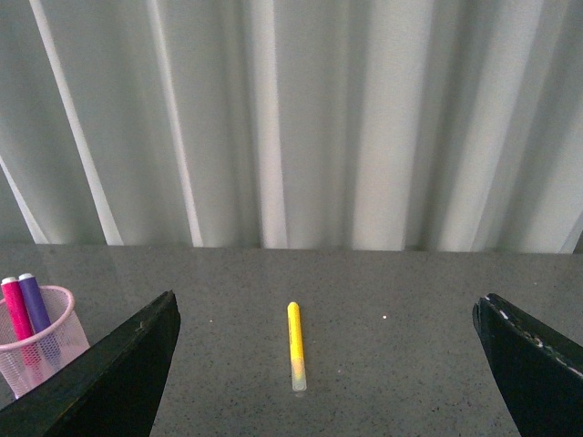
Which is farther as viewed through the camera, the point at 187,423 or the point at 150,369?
the point at 187,423

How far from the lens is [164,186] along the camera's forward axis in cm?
66.8

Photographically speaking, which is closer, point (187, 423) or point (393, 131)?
point (187, 423)

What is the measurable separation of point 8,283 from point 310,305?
13.96 inches

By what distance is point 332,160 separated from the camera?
23.76 inches

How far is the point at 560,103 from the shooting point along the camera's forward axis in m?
0.53

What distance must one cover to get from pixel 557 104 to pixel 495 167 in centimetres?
13.2

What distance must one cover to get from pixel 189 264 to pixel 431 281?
1.298 ft

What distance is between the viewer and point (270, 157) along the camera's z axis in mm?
575

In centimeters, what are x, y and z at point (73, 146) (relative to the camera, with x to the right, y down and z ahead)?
(-38.7, -13.6, 63.6)

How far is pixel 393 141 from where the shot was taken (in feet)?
1.81

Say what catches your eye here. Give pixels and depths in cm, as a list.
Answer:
- yellow marker (296, 346): 44.3 cm
- cup (41, 341): 33.8 cm

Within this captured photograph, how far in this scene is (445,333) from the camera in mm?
465

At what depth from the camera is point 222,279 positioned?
0.58 metres

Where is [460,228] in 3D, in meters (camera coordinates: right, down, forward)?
(0.287, 0.009, 0.615)

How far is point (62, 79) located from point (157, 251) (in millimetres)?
306

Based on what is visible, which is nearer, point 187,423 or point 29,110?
point 187,423

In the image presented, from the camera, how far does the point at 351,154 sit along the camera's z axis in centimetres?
59.1
